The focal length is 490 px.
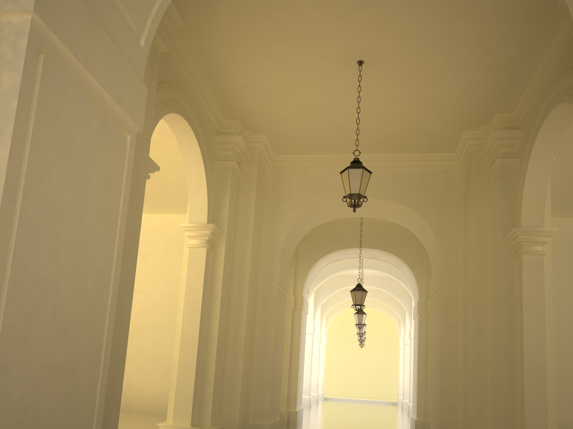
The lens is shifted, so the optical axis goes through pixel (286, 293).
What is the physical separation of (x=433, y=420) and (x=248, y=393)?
166 inches

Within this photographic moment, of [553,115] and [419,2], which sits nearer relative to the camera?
[419,2]

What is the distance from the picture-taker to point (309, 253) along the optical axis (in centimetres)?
1587

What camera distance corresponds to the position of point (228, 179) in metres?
9.90

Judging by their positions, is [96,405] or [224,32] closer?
[96,405]

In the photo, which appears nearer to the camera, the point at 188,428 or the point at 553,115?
the point at 553,115

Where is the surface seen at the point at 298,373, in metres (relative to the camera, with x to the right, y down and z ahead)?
(0.38, 2.55, 15.32)

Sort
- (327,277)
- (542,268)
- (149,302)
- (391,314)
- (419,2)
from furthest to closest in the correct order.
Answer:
1. (391,314)
2. (327,277)
3. (149,302)
4. (542,268)
5. (419,2)

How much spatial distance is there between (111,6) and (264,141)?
6.99m

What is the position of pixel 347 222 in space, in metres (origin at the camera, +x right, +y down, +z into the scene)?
(1.96, -2.26, 15.81)

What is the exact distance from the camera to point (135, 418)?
14.1 meters

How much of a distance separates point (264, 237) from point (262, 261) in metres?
0.59

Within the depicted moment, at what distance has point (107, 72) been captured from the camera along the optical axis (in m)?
3.72

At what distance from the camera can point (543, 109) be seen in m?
7.60

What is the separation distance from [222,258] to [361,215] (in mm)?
4457

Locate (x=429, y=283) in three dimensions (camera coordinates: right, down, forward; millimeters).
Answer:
(4384, -278, 15027)

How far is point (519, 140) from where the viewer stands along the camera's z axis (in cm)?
902

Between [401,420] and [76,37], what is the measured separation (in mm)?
17973

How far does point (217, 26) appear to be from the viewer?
732cm

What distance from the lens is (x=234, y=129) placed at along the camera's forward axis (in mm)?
10084

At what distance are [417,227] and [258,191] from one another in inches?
154

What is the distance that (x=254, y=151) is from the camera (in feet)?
35.3

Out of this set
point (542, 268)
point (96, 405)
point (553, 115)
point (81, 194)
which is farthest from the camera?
point (542, 268)
